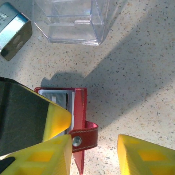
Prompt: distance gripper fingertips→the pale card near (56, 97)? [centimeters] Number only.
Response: 16.1

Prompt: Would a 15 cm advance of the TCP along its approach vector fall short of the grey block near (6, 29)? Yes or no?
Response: no

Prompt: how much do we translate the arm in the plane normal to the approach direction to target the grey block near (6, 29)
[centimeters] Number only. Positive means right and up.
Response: [-7.4, 6.5]

